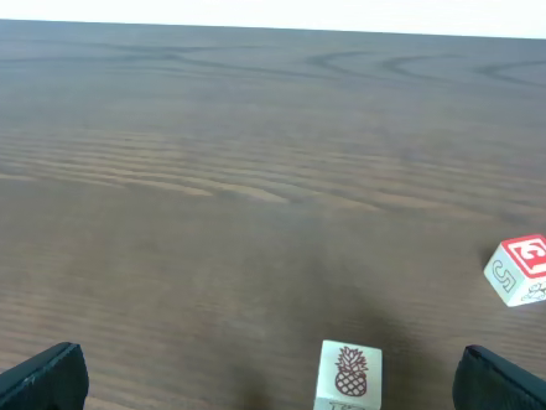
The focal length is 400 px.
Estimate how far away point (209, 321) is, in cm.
25.0
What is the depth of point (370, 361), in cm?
19.9
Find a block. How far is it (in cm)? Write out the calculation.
Position in the image: (347, 401)
Edge pixels: (318, 378), (381, 387)
Size in the image = sqrt((381 - 318)**2 + (387 - 378)**2) = 64 px
Physical size ~ 3.0 cm
Depth = focal length * physical size / size in the image = 400 * 3.0 / 64 = 18.8 cm
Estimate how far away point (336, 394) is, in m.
0.189
